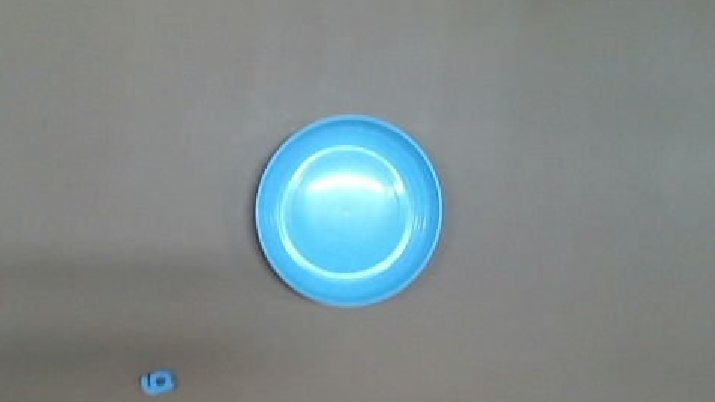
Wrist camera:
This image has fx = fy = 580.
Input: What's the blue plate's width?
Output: Approx. 196 millimetres.
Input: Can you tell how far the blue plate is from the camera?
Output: Approx. 620 millimetres.
